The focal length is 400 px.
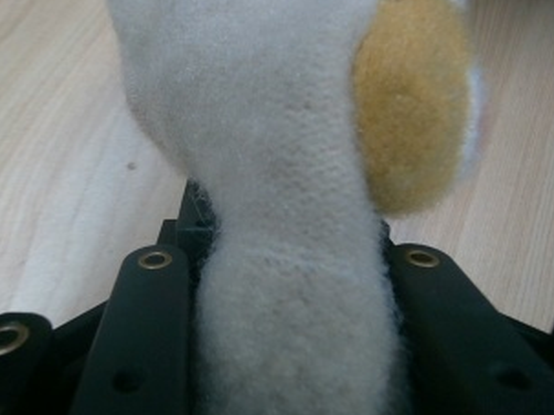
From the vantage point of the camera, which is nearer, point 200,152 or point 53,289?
point 200,152

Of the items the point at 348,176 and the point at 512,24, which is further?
the point at 512,24

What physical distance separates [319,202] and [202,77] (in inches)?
1.31

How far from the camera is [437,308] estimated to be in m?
0.066

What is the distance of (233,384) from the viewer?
64 millimetres

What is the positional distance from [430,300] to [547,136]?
7.96 inches

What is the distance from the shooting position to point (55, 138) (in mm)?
180

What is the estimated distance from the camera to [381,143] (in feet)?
0.231

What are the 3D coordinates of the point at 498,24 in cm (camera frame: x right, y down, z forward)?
(13.0, -10.9, 24.7)

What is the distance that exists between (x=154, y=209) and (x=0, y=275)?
69mm

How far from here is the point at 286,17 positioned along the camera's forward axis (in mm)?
71

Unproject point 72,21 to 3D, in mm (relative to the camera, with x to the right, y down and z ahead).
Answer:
(-111, -101, 204)

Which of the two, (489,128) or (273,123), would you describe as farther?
(489,128)

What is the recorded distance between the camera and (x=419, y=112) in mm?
70

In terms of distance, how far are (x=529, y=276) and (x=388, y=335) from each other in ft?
0.523

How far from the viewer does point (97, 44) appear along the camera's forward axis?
0.201 metres

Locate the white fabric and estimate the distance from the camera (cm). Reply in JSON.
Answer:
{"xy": [262, 103], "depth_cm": 7.0}

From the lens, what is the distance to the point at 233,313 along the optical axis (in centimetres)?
6.7
